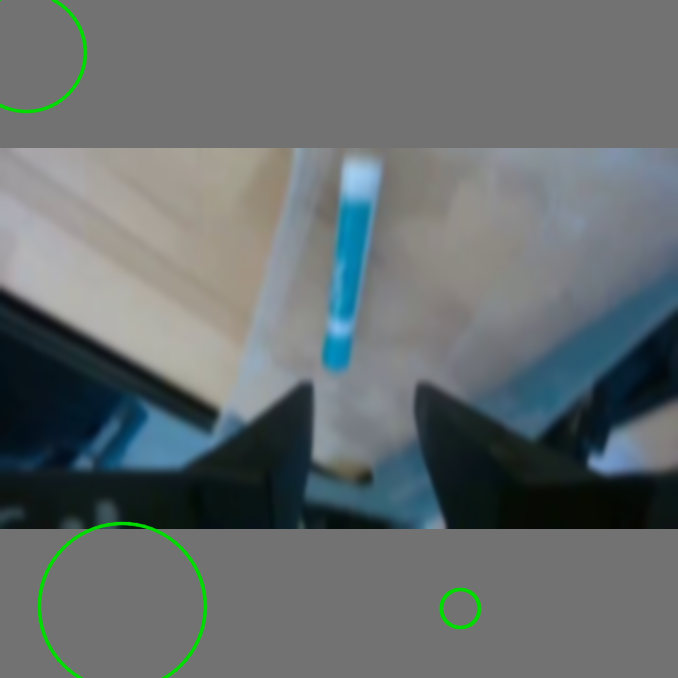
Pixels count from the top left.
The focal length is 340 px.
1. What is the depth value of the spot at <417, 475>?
Around 11.4 in.
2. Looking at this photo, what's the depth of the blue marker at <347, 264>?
Its depth is about 6.8 in.
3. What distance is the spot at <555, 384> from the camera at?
Its depth is about 9.2 in.
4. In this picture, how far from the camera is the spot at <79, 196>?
Roughly 7.3 in from the viewpoint.
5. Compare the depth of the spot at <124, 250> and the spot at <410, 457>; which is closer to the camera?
The spot at <124, 250> is closest.
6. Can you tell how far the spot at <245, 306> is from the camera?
It's roughly 8.6 in from the lens.
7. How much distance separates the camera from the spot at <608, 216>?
That's 6.9 in.
